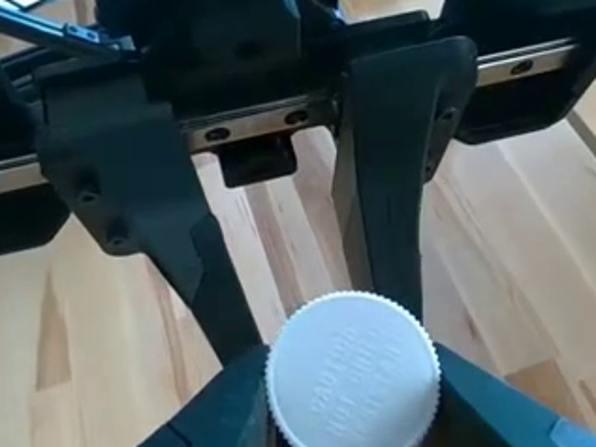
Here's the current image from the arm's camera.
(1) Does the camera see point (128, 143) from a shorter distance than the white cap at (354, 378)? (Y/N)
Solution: N
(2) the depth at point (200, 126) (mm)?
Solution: 146 millimetres
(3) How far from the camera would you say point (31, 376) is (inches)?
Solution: 19.4 inches
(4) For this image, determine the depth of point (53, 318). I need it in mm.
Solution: 521 millimetres
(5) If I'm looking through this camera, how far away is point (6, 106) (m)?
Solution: 0.127 metres
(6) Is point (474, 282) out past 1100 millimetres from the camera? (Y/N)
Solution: N
